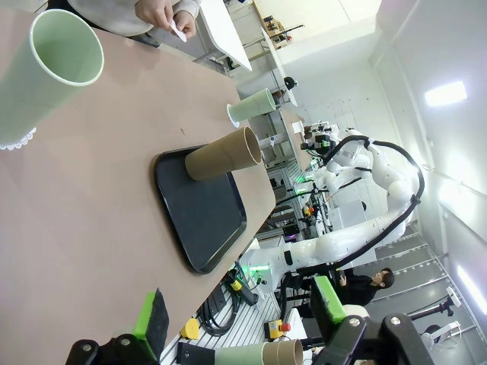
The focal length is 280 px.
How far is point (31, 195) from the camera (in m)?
0.264
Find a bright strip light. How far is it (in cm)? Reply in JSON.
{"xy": [462, 275], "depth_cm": 285.0}
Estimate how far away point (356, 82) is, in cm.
432.0
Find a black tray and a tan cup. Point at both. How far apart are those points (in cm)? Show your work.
Black tray: pixel (205, 211), depth: about 64.1 cm
Tan cup: pixel (236, 151), depth: about 55.0 cm
Gap in the image plane: about 14.6 cm
Depth gap = 64.1 - 55.0 = 9.1 cm
Distance = sqrt(gap in the image plane^2 + depth gap^2) = sqrt(14.6^2 + 9.1^2) = 17.2 cm
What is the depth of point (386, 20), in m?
3.229
